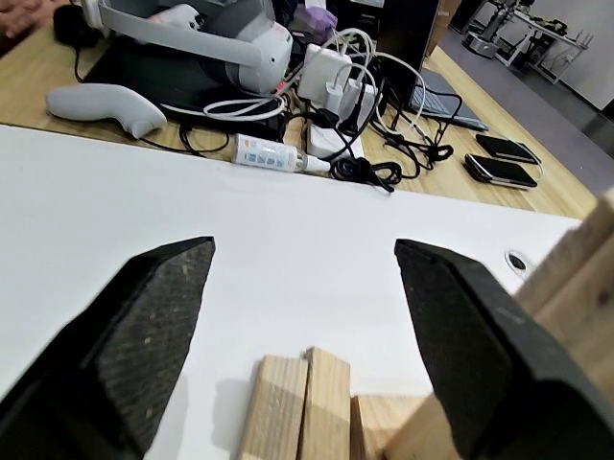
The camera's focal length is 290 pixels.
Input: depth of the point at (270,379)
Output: The camera is separated from the point at (270,379) by 0.212 metres.
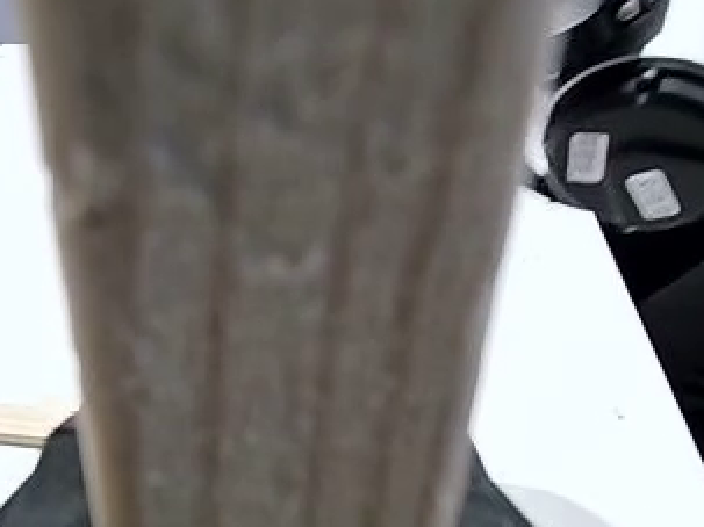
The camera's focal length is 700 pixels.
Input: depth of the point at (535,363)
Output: The camera is separated from the point at (535,363) by 0.492 metres.
